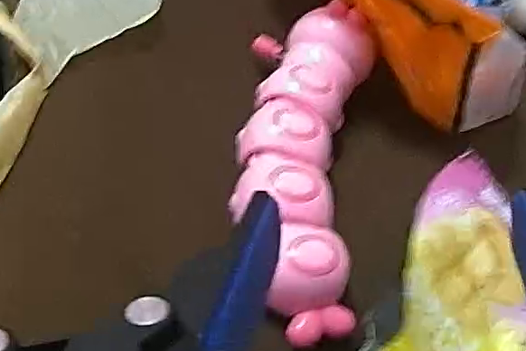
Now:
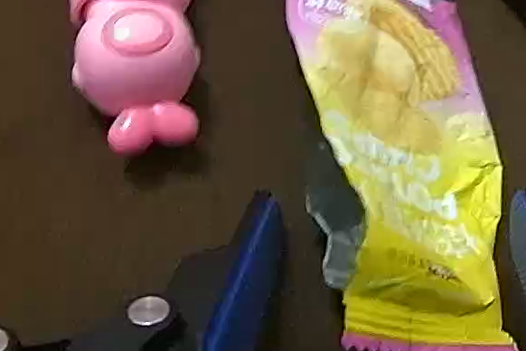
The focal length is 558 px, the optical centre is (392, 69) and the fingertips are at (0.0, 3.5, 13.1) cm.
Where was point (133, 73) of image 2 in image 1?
[313, 288]
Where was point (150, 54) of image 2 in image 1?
[326, 274]
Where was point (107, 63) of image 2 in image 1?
[294, 281]
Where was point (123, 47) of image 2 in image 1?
[305, 269]
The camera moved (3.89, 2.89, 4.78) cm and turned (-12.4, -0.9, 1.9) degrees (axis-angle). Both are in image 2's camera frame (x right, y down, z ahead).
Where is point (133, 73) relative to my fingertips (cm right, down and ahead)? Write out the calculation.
Match in image 1: (313, 288)
Lens distortion: too large to triangulate
Estimated depth: about 11.5 cm
Right of the camera: about -5.8 cm
Down from the camera: about 0.1 cm
From the fingertips = (right, down, depth) - fingertips = (-5.8, 0.1, 11.5) - (0.0, 3.5, 13.1) = (-5.8, -3.4, -1.6) cm
Would the fingertips close on that exact spot? no
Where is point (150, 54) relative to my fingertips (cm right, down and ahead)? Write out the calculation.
Match in image 1: (326, 274)
Lens distortion: noticeable, but triangulation still works here
Corrected for the turn = (326, 274) rotated by (12.4, 0.9, -1.9) degrees = (343, 147)
Shift in x = 343 - 150 = 193 px
Pixels from centre = 343 - 392 = -49 px
Depth = (focal length * move right - pixels from centre * move ahead) / shift = (558 * 3.89 - (-49) * 4.78) / 193 = (2170.62 - (-234.22)) / 193 = 2404.84 / 193 = 12.5 cm
Right of the camera: about -5.8 cm
Down from the camera: about -0.4 cm
From the fingertips = (right, down, depth) - fingertips = (-5.8, -0.4, 12.5) - (0.0, 3.5, 13.1) = (-5.8, -3.9, -0.6) cm
Would the fingertips close on that exact spot? no
